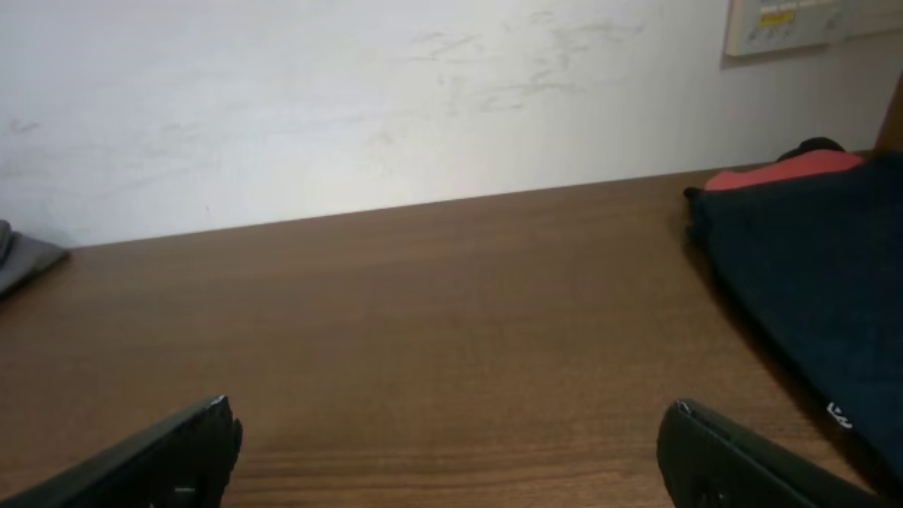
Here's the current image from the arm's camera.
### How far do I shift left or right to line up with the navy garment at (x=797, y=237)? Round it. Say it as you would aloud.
Right by thirty centimetres.

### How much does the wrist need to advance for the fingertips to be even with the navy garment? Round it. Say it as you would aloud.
Twenty-nine centimetres.

